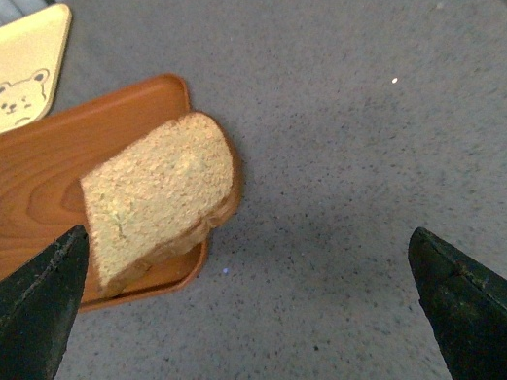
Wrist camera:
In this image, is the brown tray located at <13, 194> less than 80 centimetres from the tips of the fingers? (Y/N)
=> Y
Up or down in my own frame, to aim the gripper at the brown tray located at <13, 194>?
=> down
